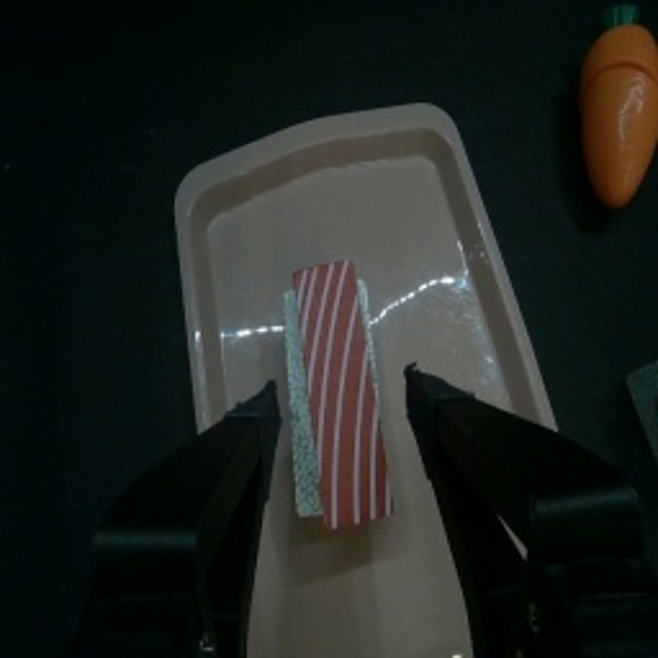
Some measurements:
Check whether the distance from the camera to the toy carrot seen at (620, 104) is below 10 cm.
no

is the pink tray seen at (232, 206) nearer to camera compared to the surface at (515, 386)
no

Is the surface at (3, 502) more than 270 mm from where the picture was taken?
no

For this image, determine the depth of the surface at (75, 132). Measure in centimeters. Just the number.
23.2

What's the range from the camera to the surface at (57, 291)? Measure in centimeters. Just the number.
20.6

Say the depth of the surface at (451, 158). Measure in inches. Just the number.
8.4

